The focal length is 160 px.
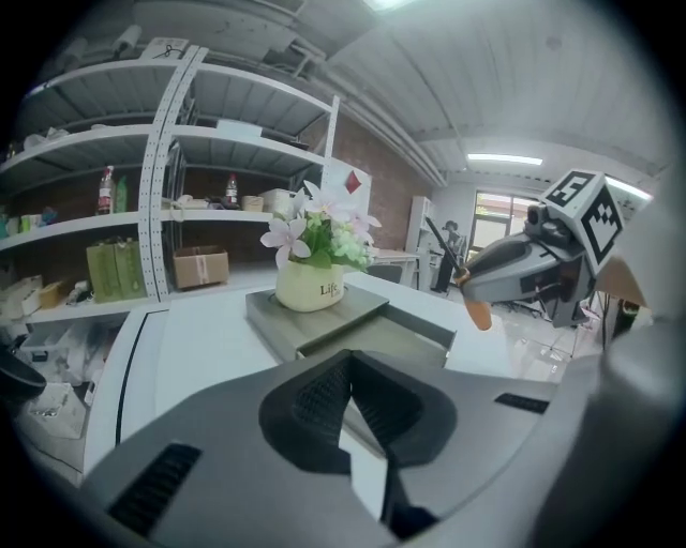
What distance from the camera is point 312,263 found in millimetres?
196

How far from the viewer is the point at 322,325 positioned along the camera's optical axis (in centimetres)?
22.2

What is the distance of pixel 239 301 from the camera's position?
0.345m

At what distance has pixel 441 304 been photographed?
1.557 ft

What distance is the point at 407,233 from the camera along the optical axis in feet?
10.838

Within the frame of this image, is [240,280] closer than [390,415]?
No

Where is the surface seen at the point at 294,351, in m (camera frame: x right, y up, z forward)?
(-0.059, -0.091, 0.173)

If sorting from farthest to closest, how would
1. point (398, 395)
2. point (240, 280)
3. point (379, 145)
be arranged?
point (379, 145)
point (240, 280)
point (398, 395)

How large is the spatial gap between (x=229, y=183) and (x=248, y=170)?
0.515 meters

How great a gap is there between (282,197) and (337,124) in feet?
5.288

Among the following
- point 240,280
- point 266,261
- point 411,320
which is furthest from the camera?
point 266,261

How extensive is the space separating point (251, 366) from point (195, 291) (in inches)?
31.86

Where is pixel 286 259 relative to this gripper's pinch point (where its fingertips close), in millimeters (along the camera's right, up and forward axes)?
(-89, 73, 105)

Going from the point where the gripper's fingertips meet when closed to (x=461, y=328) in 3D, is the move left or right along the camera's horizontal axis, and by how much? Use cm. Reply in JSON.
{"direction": "right", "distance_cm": 27.7}

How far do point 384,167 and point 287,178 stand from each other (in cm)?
175.1

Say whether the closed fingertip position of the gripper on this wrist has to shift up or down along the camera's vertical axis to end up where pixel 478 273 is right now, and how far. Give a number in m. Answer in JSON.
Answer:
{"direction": "up", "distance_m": 0.053}

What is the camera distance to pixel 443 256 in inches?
122.30

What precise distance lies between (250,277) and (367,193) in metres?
1.201

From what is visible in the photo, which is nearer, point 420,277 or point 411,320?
point 411,320

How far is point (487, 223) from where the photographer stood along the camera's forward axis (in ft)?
10.701

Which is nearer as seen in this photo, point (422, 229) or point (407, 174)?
point (407, 174)

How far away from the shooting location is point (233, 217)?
2.373ft

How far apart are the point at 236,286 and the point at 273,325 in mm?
818

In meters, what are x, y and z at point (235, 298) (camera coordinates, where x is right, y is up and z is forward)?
(-0.274, -0.062, 0.357)

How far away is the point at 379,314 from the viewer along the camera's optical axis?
1.177 feet

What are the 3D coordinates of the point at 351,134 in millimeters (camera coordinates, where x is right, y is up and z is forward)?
(76, 1865, 1769)

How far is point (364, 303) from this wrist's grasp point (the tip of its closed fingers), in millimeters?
205
